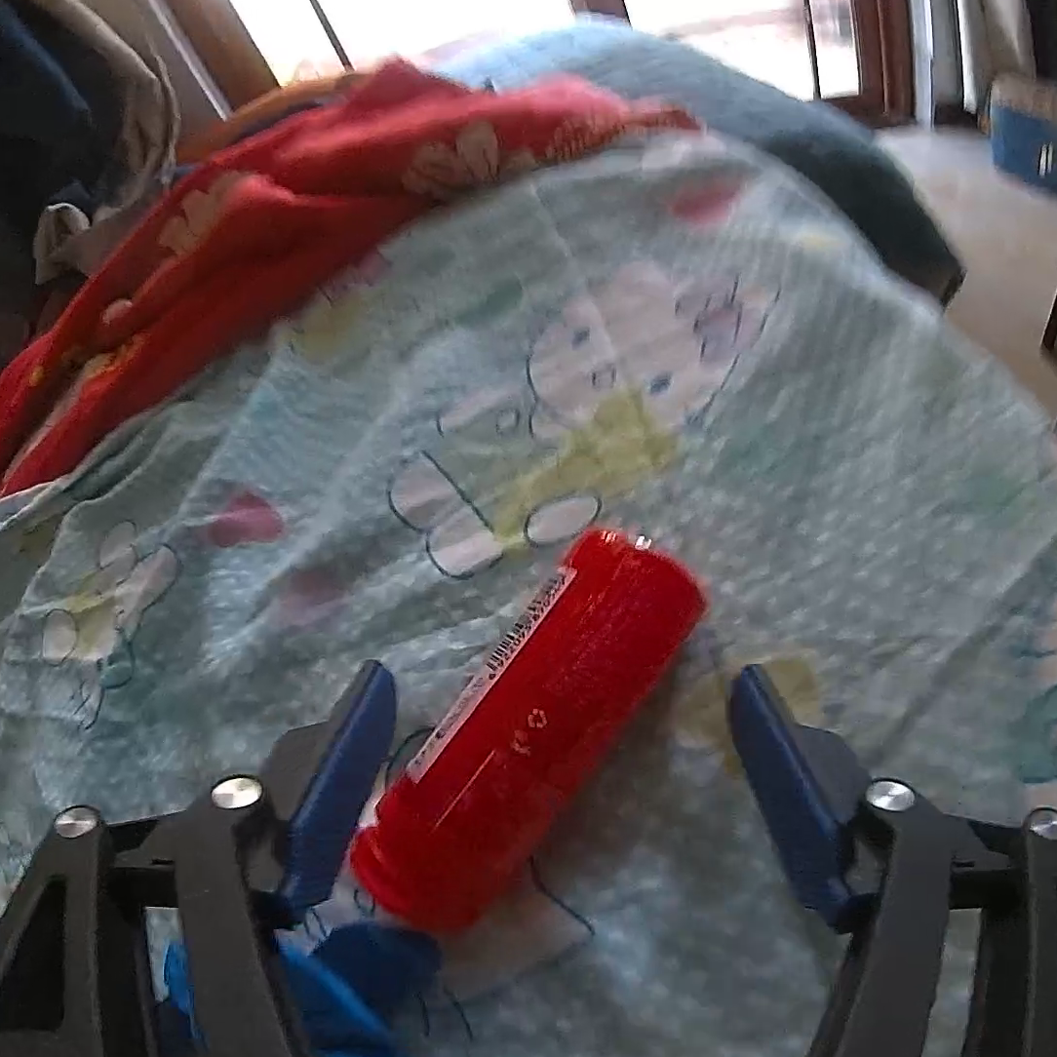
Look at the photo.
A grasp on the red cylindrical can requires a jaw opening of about 32mm.
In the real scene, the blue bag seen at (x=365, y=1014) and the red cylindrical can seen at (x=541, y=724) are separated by 75mm, point to point.
